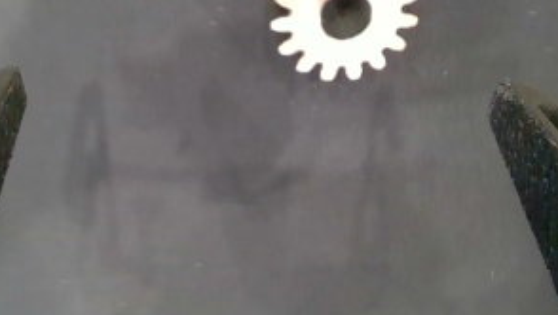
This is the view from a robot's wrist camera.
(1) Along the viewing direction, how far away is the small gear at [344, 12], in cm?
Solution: It's 18.6 centimetres away.
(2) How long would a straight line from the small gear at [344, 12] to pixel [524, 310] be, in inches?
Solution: I get 7.0 inches.
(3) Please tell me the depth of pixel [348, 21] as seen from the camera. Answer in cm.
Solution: That's 18.7 centimetres.
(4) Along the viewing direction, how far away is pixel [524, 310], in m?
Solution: Roughly 0.293 metres.
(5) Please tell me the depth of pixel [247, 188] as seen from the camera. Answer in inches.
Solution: Around 9.5 inches.
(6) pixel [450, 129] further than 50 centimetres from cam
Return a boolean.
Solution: False
